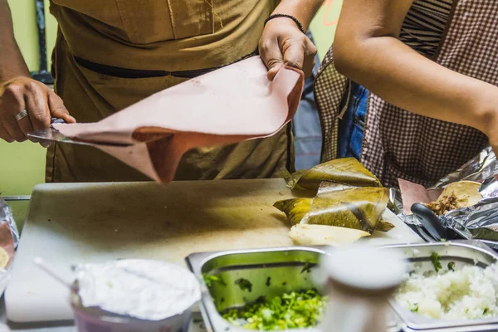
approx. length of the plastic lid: 7.2cm
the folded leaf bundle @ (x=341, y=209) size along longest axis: 13.5cm
